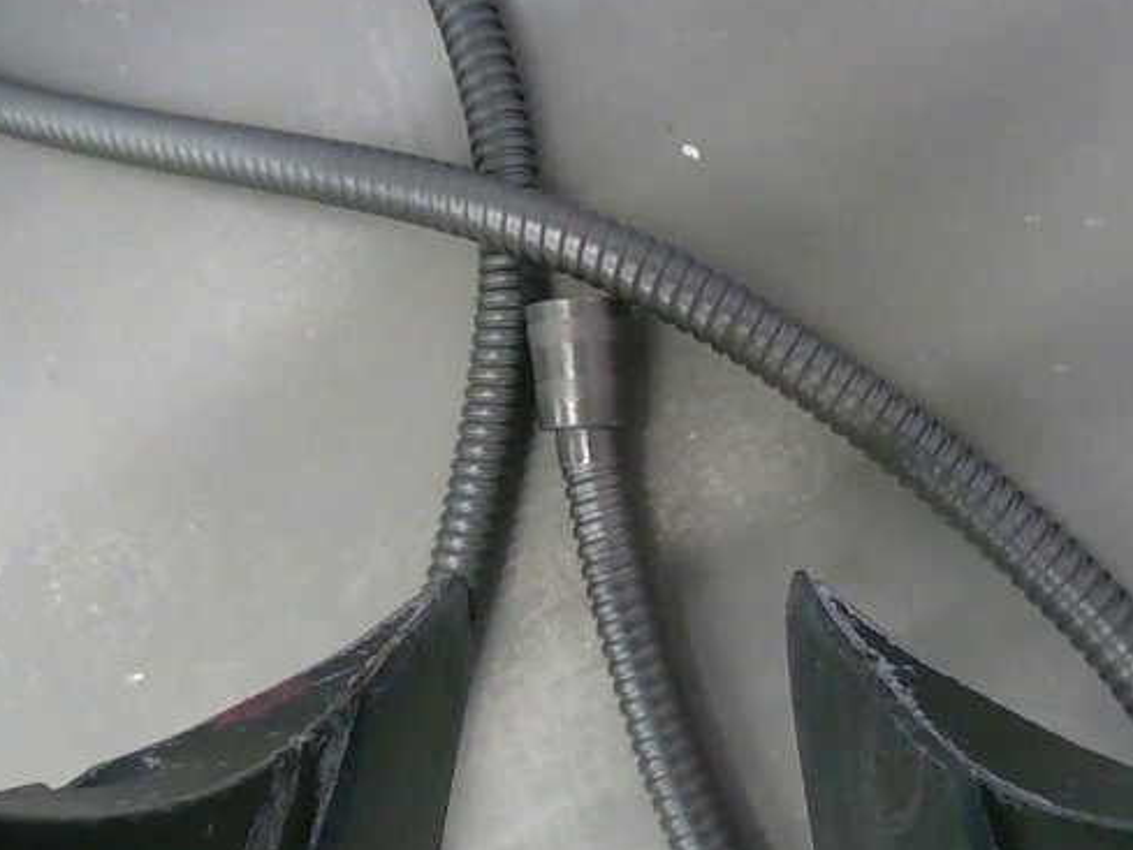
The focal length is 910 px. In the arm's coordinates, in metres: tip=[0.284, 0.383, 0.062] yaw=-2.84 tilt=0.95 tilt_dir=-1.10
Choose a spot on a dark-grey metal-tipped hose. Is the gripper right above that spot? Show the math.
Dark-grey metal-tipped hose: at (480, 496)
Spot straight below the gripper: (679, 588)
Gap right in the picture ≈ -0.041 m
Gap up in the picture ≈ 0.018 m
Picture right, in the arm's axes = (cos(yaw), sin(yaw)) = (cos(-2.84), sin(-2.84)) = (-0.955, -0.297)
Picture up, in the arm's axes = (-sin(yaw), cos(yaw)) = (0.297, -0.955)
Move = gap right × picture right + gap up × picture up = -0.041 × (-0.955, -0.297) + 0.018 × (0.297, -0.955) = (0.045, -0.005) m
Target = tip + move = (0.284, 0.383) + (0.045, -0.005) = (0.329, 0.378) m
Distance to move = √(0.045² + (-0.005)²) = 0.045 m
Lined up (within 0.02 m)? 0.045 ≥ 0.02, so no
